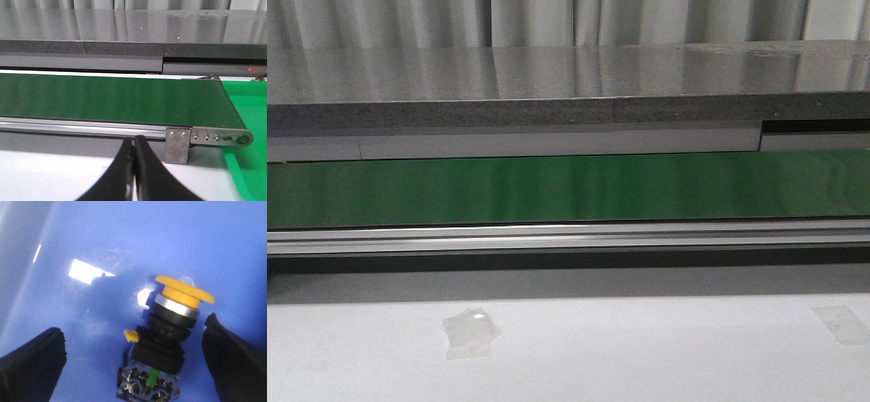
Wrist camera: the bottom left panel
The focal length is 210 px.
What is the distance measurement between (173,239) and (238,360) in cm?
8.9

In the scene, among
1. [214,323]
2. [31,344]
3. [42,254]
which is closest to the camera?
[31,344]

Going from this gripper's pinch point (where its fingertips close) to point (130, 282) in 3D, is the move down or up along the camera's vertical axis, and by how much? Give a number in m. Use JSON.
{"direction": "up", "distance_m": 0.040}

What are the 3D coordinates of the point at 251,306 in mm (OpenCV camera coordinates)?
(83, 9, 146)

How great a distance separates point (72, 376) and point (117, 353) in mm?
35

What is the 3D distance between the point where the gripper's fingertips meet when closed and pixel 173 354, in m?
0.02

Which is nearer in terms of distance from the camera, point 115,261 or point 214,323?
point 214,323

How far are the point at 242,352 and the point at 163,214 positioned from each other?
101mm

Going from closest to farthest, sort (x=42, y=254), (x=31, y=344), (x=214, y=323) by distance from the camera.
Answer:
(x=31, y=344) → (x=214, y=323) → (x=42, y=254)

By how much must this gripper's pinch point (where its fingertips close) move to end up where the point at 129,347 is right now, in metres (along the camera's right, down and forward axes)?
(-0.003, 0.005, 0.027)

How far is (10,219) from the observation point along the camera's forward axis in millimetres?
113

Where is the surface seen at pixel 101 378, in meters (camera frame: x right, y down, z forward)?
(-0.023, 0.060, 0.145)

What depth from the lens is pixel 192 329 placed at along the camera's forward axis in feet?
0.48

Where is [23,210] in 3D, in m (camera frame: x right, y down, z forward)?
(-0.062, -0.046, 0.117)

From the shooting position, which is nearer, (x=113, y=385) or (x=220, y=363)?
(x=220, y=363)

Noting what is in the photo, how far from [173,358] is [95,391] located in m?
0.06

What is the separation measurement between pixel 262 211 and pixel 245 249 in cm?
2.9

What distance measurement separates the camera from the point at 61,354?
0.11 metres

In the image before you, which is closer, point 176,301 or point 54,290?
point 176,301

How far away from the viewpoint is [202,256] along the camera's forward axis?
0.473 ft

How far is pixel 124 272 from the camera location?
0.469 feet

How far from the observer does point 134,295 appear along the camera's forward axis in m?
0.14

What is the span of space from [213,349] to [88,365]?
8.5 centimetres

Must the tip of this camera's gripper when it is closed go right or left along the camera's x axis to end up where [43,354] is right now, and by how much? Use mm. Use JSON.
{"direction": "left", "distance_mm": 39}

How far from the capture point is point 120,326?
143 millimetres

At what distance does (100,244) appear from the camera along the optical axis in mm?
142

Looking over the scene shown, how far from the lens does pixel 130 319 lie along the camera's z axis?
14.4 cm
